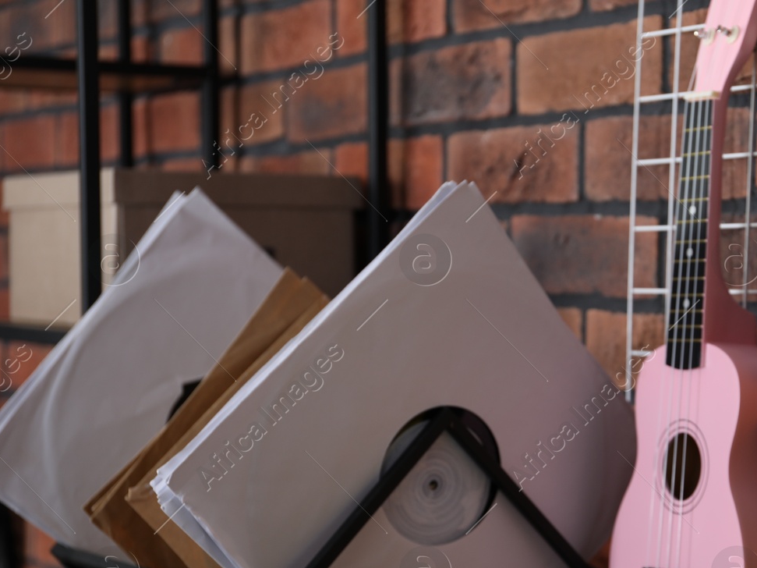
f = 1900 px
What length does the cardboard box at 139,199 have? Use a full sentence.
The span of the cardboard box at 139,199 along its longest direction is 12.4 in.
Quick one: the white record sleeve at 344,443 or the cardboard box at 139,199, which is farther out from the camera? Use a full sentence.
Ranking the cardboard box at 139,199 and the white record sleeve at 344,443 by depth, the farther comes out as the cardboard box.
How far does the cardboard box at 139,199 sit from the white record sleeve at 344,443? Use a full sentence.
Measured in 3D, the distance from the white record sleeve at 344,443 to the cardboard box at 139,199 is 19.3 in.
